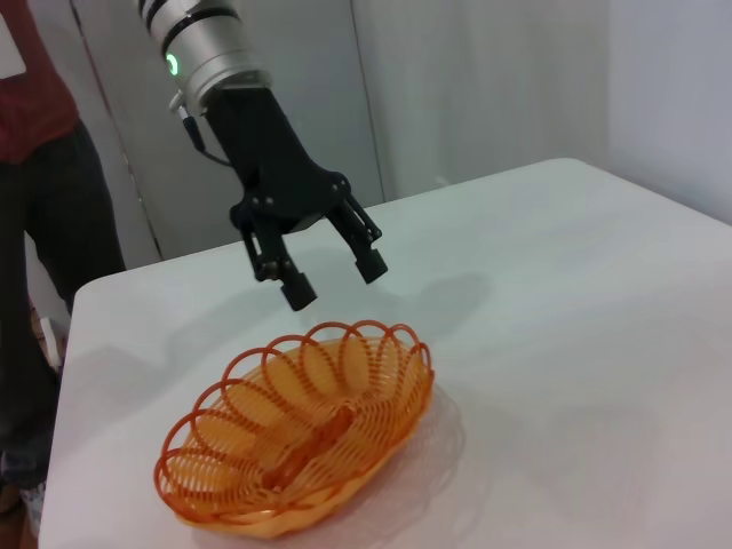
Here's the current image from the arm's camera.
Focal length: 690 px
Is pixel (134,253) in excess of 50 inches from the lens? yes
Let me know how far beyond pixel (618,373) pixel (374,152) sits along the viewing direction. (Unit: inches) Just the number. 63.1
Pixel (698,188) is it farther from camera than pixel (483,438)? yes
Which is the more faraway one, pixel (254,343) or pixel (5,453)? pixel (5,453)
